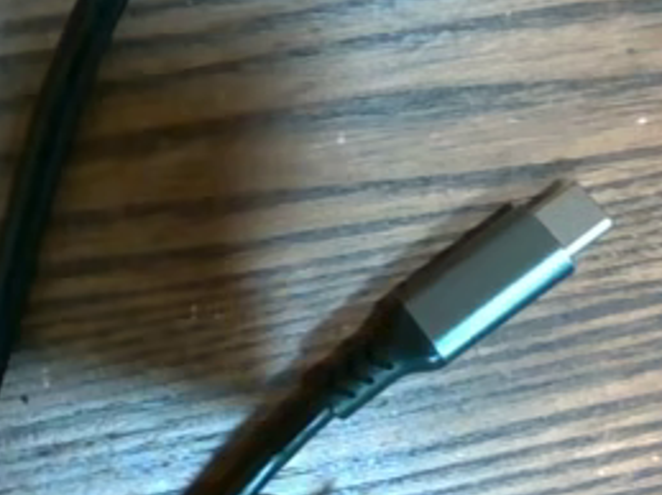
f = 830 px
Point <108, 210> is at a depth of four inches.
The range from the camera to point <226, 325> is four inches.
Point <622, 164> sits four inches from the camera.
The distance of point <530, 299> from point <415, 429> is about one inch.
